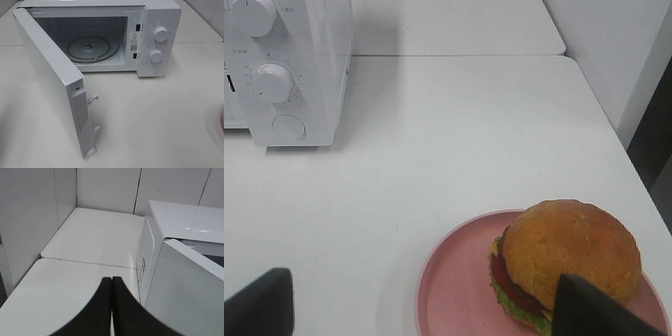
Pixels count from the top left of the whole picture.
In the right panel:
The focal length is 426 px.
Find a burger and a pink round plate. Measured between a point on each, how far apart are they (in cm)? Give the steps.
Burger: pixel (564, 257), depth: about 30.6 cm
Pink round plate: pixel (461, 325), depth: about 36.4 cm
Offset in the image plane: about 9.5 cm
Depth offset = 36.4 - 30.6 = 5.8 cm
Straight-line distance = sqrt(offset in the image plane^2 + depth offset^2) = sqrt(9.5^2 + 5.8^2) = 11.1 cm
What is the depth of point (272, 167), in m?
0.51
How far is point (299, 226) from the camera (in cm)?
44.8
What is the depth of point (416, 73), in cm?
66.4
